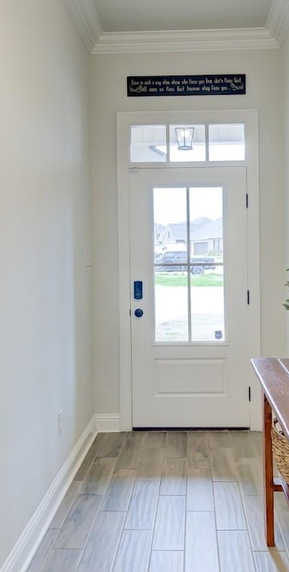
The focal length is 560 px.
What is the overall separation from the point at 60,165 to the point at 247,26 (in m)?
1.72

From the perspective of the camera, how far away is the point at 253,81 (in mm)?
3748

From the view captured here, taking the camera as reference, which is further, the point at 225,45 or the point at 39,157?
the point at 225,45

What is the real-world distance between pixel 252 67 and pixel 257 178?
77 cm

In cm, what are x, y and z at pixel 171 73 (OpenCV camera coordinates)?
(19, -148, 378)

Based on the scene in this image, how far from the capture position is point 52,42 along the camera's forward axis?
280 centimetres

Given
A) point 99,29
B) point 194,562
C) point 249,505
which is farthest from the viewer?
point 99,29

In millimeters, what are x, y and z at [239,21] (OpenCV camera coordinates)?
(627, -1748, 3538)

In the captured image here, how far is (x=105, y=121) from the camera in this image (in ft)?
12.6

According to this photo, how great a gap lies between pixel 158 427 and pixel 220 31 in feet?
9.04

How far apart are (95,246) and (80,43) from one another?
1344mm

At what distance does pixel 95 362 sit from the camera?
13.0 ft

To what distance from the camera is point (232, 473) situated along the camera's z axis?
3193 millimetres

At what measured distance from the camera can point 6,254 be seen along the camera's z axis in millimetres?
2110

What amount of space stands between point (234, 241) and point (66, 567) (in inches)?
88.2

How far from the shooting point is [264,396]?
93.3 inches

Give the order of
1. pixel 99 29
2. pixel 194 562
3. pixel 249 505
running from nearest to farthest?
pixel 194 562
pixel 249 505
pixel 99 29

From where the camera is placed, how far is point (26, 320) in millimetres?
2373

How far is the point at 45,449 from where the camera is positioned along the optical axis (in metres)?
2.67

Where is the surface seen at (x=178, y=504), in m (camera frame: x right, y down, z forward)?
(0.17, 1.05, 2.84)

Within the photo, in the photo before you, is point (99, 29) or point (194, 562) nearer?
point (194, 562)

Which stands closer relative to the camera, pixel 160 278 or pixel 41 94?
pixel 41 94

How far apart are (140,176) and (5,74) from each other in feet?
5.93
